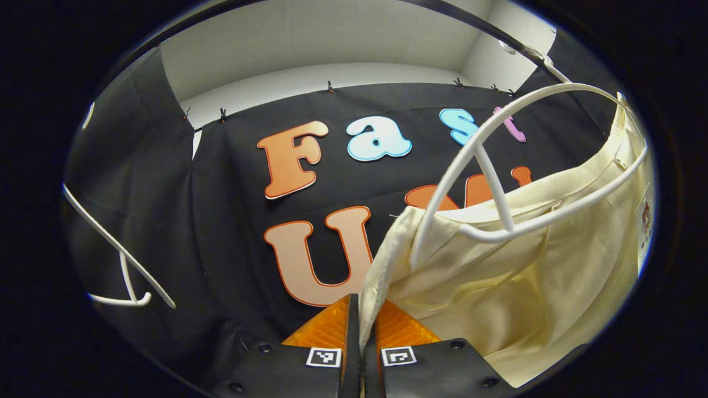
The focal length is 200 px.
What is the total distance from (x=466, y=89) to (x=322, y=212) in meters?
1.131

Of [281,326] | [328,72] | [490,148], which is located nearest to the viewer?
[281,326]

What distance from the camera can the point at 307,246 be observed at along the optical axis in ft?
1.793

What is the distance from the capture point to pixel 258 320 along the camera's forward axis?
47.2 cm

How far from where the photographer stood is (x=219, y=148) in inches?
28.26

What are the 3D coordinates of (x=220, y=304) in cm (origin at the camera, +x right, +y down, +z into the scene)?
(-45.4, 40.2, 46.0)

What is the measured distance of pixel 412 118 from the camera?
734mm

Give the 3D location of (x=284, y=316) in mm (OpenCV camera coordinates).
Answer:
(-211, 400, 470)

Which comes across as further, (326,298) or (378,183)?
(378,183)

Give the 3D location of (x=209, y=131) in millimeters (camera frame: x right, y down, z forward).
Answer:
(-737, -391, 759)

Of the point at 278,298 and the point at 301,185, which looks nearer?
the point at 278,298

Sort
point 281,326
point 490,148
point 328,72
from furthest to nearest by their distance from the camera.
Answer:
1. point 328,72
2. point 490,148
3. point 281,326

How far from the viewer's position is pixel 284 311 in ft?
1.561

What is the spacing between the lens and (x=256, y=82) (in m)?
1.171

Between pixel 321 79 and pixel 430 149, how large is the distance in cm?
116.0

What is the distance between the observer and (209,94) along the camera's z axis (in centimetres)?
106.7

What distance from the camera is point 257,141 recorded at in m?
0.725

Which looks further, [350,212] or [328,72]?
[328,72]

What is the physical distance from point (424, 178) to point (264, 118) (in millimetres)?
758

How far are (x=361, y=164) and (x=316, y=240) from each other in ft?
1.046

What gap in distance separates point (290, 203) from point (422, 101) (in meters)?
0.756

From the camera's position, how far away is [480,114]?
0.727 meters

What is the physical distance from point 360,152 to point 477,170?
42.2cm
